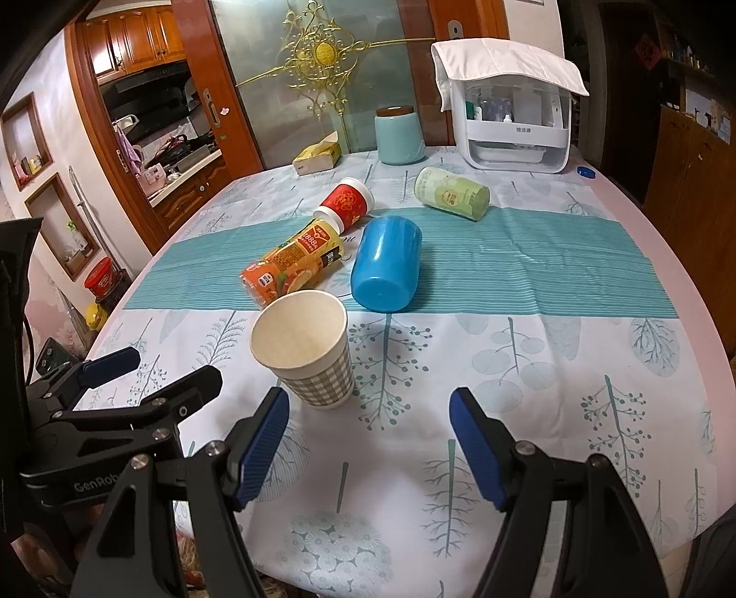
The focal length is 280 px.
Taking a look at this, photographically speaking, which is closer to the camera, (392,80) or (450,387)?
(450,387)

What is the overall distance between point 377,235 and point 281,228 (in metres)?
0.253

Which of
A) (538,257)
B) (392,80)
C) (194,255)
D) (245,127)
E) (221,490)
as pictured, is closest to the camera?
(221,490)

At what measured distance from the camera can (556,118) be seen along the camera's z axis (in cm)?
36.9

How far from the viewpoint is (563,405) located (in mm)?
192

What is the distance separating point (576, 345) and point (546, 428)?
9.6 cm

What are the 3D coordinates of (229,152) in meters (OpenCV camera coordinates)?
(-0.482, -0.568, 0.763)

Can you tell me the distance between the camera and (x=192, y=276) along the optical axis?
437mm

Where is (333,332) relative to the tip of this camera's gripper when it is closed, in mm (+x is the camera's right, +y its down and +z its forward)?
(-27, -25, 80)

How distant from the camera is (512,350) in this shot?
239 millimetres

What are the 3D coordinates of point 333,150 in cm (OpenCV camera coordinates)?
(-9.3, -43.9, 64.7)

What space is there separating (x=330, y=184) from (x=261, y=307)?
38.4 cm

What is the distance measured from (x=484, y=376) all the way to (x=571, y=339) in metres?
0.106

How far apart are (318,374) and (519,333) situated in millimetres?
194

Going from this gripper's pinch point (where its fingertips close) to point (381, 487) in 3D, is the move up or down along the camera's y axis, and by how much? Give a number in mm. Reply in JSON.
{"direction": "down", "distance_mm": 93}

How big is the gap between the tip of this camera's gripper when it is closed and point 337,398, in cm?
10.3

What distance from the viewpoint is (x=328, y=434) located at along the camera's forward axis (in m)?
0.220

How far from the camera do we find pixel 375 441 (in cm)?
21.1

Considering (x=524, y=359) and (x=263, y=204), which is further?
(x=263, y=204)

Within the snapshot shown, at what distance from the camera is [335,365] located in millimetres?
191

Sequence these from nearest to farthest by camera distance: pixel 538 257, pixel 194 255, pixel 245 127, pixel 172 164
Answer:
pixel 538 257 < pixel 194 255 < pixel 245 127 < pixel 172 164

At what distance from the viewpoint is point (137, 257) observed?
1177 millimetres

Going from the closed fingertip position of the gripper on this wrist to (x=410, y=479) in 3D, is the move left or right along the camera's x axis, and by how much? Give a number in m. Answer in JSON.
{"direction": "right", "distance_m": 0.030}

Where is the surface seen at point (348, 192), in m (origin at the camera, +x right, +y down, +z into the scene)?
(-0.030, -0.182, 0.385)

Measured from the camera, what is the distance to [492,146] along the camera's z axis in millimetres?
460

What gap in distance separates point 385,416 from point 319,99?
83.8 centimetres

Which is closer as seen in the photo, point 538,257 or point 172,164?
point 538,257
